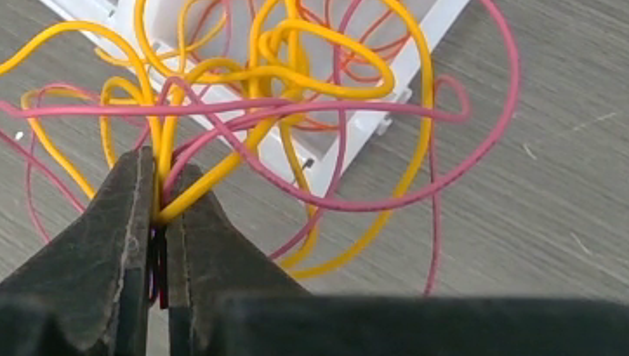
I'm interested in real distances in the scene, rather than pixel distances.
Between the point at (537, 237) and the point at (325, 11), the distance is 0.149m.
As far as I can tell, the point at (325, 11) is 0.390m from the camera.
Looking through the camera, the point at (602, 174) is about 0.387m away.
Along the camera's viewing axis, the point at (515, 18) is 0.393m out.
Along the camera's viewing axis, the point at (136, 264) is 0.090m out.
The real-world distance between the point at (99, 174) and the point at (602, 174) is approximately 0.250m.
